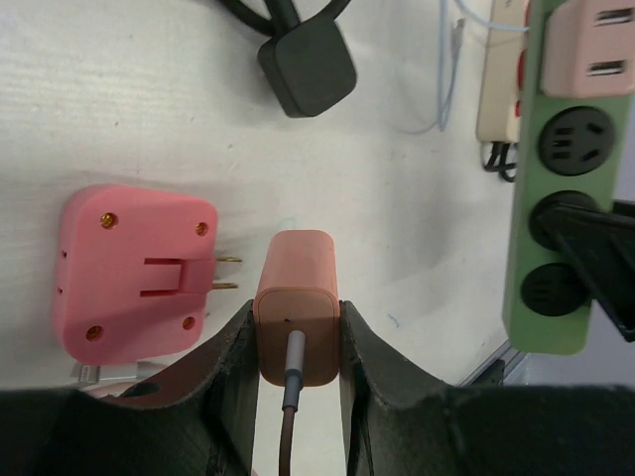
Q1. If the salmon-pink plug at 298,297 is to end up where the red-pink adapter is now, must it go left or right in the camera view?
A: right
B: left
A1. B

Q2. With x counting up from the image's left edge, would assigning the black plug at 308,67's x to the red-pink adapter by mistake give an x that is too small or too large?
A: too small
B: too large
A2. B

